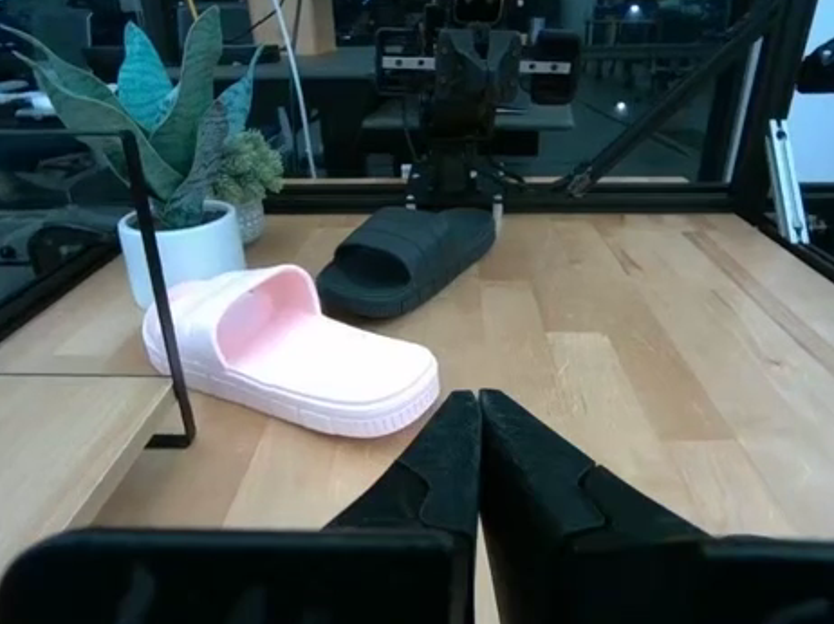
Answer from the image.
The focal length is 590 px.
### If only the gripper can move, must it move right to line up with the pink slide located at (x=340, y=379)?
A. No B. Yes
A

### How should the gripper move laterally to line up with the black slide located at (x=412, y=247): to the right or to the left?
A. right B. left
B

### Considering only the image's vertical axis, to reach the pink slide located at (x=340, y=379), which way does the black slide located at (x=412, y=247) need to move?
A. up B. down
B

### Would a 30 cm advance of the gripper leave its fingertips short of the spot where they're even with the black slide located at (x=412, y=247)?
A. No B. Yes
B

